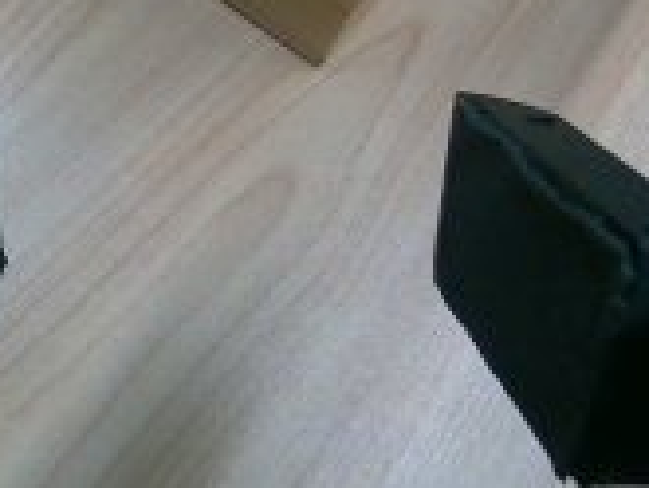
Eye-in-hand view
Let me know whether the spot at pixel (418,127) is farther from the camera than 40cm. Return JSON. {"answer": false}
What's the distance to the spot at pixel (53,96) from the camera position, in cm? Return JSON. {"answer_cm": 15}
Range to the spot at pixel (80,375), in cm? Return JSON. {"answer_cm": 14}
which one closer to camera, the spot at pixel (1,297) or the spot at pixel (332,100)? Return JSON. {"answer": "spot at pixel (1,297)"}
I need to know if the spot at pixel (473,415) is closer than 10cm to the camera. Return JSON. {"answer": false}
The spot at pixel (53,96) is how far from the spot at pixel (1,297), in cm? Return JSON. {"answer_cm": 4}
Does the spot at pixel (237,383) fall at a range of less than 30cm from the camera? Return JSON. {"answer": true}
